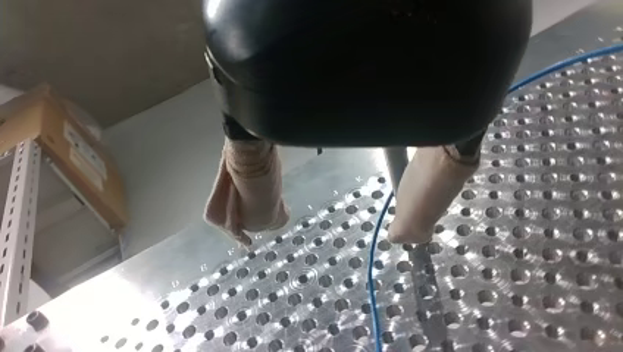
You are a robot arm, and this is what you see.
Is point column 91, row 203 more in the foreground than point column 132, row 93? Yes
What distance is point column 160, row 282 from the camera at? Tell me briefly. Approximately 11.5 in.
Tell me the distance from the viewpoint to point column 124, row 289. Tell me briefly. Estimated at 11.8 in.
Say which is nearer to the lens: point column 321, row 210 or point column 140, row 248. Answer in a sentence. Point column 321, row 210 is closest.
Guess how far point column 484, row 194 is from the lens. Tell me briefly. Maybe 10.4 in.
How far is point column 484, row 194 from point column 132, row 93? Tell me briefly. Around 90.1 in, point to point.
